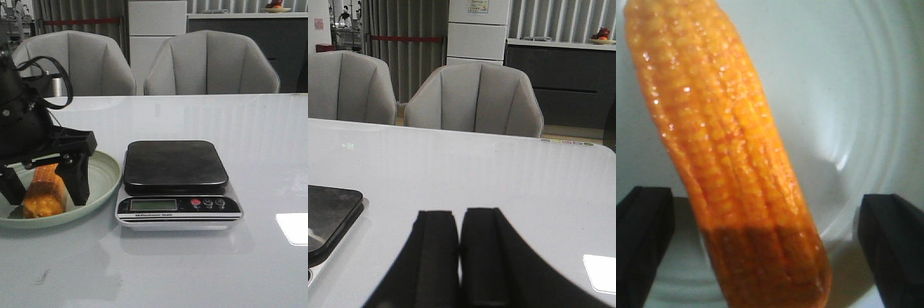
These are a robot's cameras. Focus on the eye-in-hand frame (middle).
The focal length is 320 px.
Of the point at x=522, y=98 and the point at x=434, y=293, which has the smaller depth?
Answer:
The point at x=434, y=293.
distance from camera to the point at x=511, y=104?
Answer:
Approx. 1.110 m.
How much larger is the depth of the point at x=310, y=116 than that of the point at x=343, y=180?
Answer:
Approx. 0.605 m.
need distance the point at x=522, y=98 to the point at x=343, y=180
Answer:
Approx. 0.696 m.
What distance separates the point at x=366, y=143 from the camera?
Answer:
Approx. 0.761 m.
